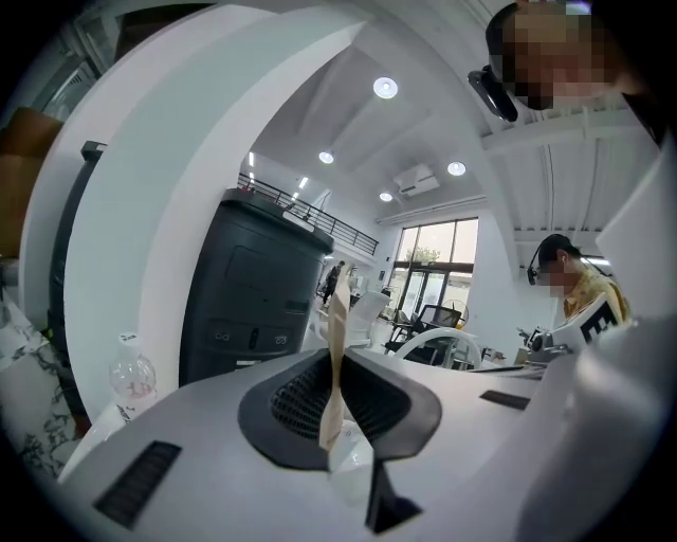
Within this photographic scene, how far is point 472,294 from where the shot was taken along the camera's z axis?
3.45 meters

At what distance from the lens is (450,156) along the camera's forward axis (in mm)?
3274

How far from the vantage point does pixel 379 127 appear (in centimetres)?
328.7

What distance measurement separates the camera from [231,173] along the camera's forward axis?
346 millimetres

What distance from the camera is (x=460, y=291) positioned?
3.98 meters

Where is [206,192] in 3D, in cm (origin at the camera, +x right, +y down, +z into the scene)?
(-26.8, -16.8, 26.0)

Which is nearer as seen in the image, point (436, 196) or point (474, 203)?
point (474, 203)

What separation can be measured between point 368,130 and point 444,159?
2.29 meters

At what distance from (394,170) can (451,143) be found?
1.99 m

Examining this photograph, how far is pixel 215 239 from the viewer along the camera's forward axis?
41.1 centimetres

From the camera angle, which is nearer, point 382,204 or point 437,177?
point 437,177

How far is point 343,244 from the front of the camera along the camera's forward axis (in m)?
6.17

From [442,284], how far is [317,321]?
480.5 centimetres

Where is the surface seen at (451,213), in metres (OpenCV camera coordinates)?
(3.928, -2.003, 4.539)

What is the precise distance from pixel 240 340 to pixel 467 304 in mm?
4905

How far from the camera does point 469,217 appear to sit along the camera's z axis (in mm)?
4055

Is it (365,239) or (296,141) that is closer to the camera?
(296,141)

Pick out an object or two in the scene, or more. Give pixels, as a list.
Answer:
- toothbrush (335, 319)
